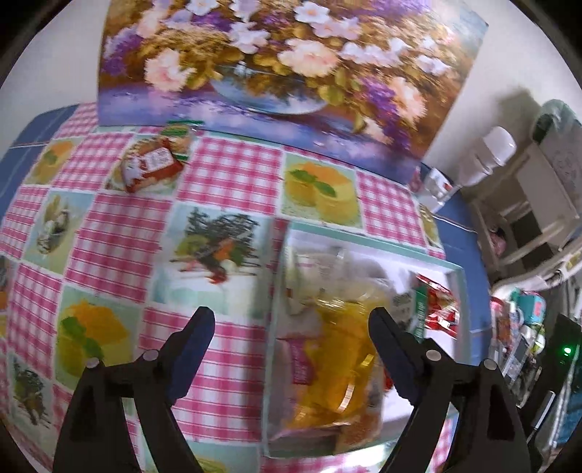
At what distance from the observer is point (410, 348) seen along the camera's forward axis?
0.07 metres

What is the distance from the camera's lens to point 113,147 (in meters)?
0.24

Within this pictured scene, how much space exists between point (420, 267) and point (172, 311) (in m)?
0.33

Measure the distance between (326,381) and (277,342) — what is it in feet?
0.19

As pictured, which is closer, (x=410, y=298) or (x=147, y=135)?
(x=410, y=298)

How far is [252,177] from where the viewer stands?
0.917 feet

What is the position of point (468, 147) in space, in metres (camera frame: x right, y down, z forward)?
(0.436, -0.251, 0.370)

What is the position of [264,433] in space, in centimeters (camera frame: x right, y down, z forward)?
(-2.1, 15.5, 14.0)

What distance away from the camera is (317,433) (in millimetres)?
152

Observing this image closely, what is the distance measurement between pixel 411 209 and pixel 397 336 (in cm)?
33.3

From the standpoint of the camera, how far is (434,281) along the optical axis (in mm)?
294

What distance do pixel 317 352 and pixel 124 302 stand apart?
193 millimetres

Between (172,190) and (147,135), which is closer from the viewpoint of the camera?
(172,190)

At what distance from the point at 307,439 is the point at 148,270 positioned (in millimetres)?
234

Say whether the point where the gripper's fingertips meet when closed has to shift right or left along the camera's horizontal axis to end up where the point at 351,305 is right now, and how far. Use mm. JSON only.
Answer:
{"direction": "right", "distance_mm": 44}

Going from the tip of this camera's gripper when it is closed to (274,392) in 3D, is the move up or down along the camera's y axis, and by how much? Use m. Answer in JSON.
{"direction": "down", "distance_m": 0.085}

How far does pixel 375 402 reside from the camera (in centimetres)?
15.4

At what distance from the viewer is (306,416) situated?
0.458 feet

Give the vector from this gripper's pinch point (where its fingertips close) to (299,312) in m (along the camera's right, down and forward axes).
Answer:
(0.009, 0.025, 0.078)

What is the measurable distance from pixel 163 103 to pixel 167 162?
0.13m

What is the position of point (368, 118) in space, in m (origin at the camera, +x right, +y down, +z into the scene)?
(0.119, -0.200, 0.282)

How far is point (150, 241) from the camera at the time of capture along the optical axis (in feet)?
0.68

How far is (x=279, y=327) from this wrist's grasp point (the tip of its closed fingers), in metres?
0.08

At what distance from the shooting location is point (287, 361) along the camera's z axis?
0.551 feet

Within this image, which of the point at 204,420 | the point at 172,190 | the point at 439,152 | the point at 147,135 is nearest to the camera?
the point at 204,420

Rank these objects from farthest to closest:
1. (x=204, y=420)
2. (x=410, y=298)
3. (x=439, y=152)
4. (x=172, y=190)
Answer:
(x=439, y=152)
(x=172, y=190)
(x=410, y=298)
(x=204, y=420)

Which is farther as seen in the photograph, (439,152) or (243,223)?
(439,152)
